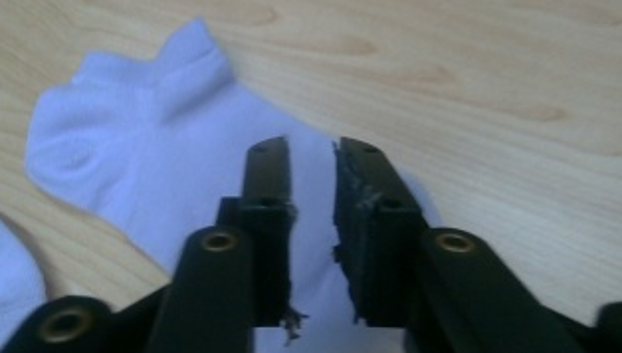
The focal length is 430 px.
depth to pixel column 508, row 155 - 18.5 cm.
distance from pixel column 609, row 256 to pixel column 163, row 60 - 19.4 cm.
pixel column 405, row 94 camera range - 19.4 cm.
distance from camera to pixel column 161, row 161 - 18.1 cm.
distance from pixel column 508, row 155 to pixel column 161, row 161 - 14.5 cm.
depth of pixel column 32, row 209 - 17.3 cm.
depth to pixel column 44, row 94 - 18.7 cm.
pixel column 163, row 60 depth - 18.5 cm.
